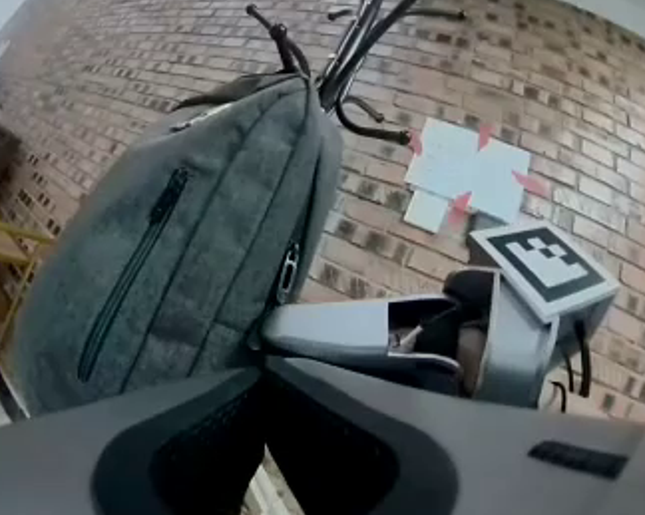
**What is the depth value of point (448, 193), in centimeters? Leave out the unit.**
73.2

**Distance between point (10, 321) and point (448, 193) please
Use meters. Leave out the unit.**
1.635

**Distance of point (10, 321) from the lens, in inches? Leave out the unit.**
32.6

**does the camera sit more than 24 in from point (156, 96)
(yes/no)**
yes

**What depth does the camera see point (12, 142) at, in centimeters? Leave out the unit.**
96.6

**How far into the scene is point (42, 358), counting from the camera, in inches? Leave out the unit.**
6.3

